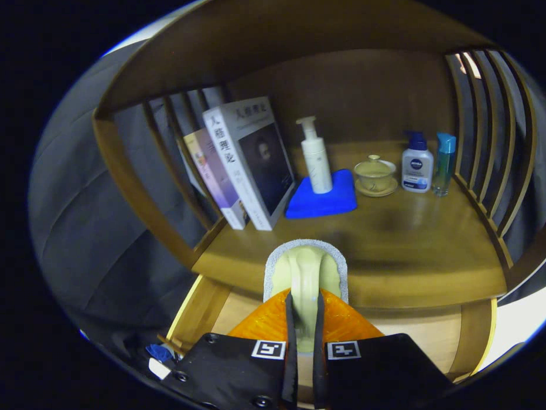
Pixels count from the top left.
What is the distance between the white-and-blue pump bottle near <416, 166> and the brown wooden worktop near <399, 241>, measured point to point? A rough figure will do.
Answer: Somewhere around 0.16 metres.
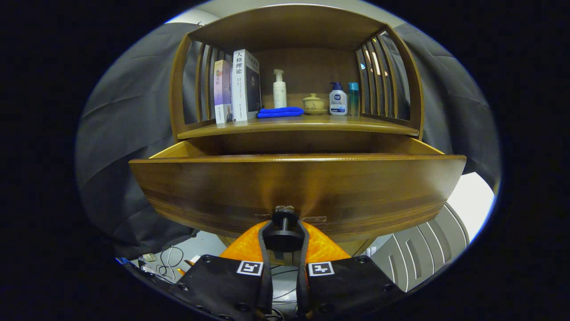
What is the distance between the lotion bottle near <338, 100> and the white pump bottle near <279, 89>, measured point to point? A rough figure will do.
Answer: Somewhere around 0.20 metres.
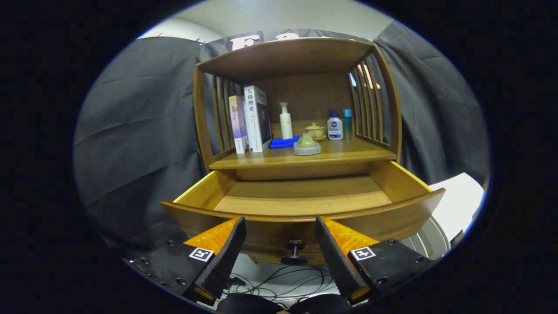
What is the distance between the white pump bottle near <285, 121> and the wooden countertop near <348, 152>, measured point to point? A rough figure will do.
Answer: Somewhere around 0.31 metres.
